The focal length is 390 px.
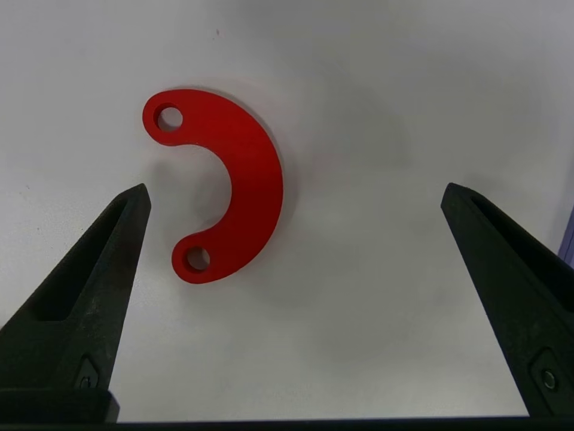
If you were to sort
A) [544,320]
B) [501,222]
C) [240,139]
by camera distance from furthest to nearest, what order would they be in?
[240,139], [501,222], [544,320]

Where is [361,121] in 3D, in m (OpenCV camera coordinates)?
(0.027, -0.034, 0.140)

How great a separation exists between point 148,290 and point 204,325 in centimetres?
2.5

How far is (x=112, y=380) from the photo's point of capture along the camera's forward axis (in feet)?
0.485

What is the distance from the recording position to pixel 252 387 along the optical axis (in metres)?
0.149

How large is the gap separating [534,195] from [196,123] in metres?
0.125

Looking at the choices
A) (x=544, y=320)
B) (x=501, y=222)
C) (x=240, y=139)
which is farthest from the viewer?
(x=240, y=139)

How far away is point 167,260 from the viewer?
143 mm

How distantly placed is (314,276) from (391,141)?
57mm

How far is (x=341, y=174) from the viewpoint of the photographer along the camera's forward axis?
0.142 meters

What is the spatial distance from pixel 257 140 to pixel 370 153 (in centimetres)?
4.1

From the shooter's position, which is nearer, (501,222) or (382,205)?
(501,222)

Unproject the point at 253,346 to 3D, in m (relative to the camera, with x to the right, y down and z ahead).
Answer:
(-0.013, 0.050, 0.147)

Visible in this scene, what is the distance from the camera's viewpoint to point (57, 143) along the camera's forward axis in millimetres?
138

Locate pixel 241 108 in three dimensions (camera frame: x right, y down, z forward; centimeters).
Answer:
(-1.6, -3.7, 13.2)

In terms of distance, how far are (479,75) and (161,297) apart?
0.142 metres

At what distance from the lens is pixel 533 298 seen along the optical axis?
8.2cm

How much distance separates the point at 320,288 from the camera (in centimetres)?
14.6

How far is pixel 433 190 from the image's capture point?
0.143m

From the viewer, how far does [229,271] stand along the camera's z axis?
0.138 metres

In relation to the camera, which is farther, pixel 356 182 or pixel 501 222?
pixel 356 182

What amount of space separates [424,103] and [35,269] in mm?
158

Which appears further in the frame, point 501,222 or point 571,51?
point 571,51
